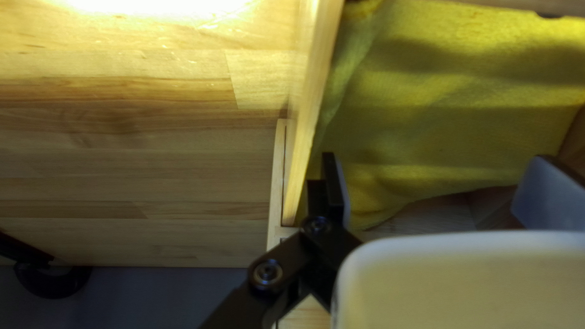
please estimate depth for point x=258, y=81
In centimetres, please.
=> The camera is separated from point x=258, y=81 by 19.4 cm.
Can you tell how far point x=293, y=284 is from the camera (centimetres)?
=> Seen from the camera, point x=293, y=284 lies at a depth of 9.5 cm.
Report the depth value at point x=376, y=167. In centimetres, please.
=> Point x=376, y=167 sits 21.1 cm from the camera.
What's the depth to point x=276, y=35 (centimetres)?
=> The distance between the lens and point x=276, y=35 is 16.7 cm.
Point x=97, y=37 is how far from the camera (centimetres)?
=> Point x=97, y=37 lies at roughly 17.0 cm from the camera.
